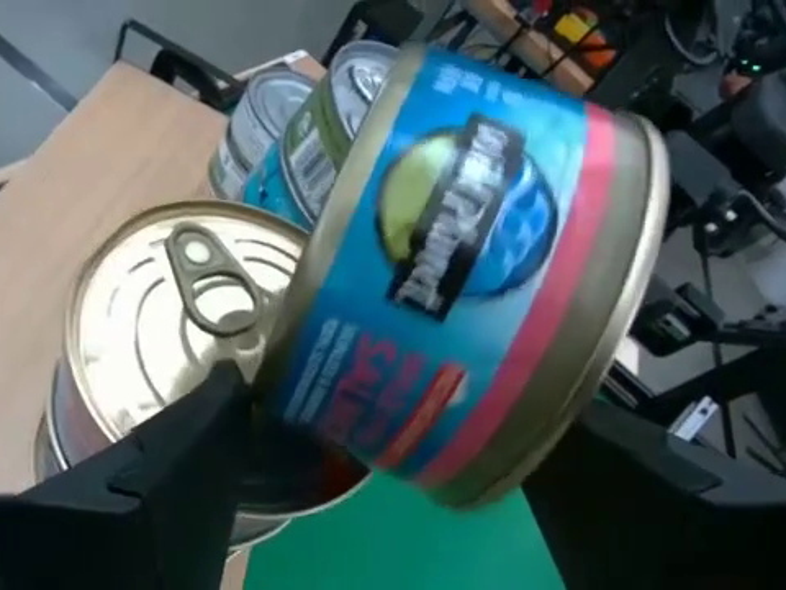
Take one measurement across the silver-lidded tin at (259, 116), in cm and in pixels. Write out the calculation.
Actual span ≈ 9.1 cm
Edge pixels: (211, 188), (291, 70)
Span in pixels = √((291 - 211)² + (188 - 70)²) = 143 px
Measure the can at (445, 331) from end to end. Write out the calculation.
Actual span ≈ 7.0 cm
Edge pixels: (382, 468), (557, 92)
Span in pixels = √((557 - 382)² + (468 - 92)²) = 415 px
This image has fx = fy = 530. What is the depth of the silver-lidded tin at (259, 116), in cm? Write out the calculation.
Depth = focal length × actual span / span in pixels = 530 × 9.1 / 143 = 33.7 cm
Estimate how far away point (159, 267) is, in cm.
12.8
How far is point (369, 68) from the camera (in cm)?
18.8
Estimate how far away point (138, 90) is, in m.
0.406
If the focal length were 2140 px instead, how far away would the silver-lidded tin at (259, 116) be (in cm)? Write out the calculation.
Depth = focal length × actual span / span in pixels = 2140 × 9.1 / 143 = 136.2 cm
